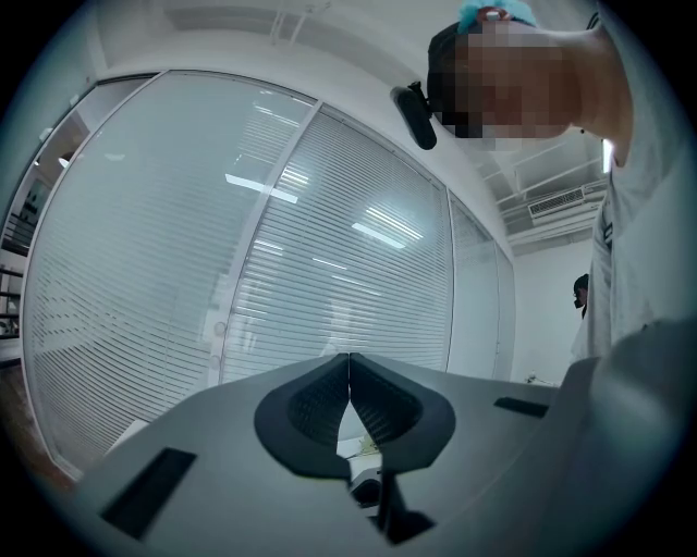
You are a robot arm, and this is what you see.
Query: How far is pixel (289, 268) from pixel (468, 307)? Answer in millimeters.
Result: Around 1176 mm, point to point.
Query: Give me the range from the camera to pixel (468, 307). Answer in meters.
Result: 1.004 m or so.
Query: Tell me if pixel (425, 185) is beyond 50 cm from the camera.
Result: Yes.
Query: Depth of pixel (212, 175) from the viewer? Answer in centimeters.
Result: Close to 40.5 cm.
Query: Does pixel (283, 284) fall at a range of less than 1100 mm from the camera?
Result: Yes.
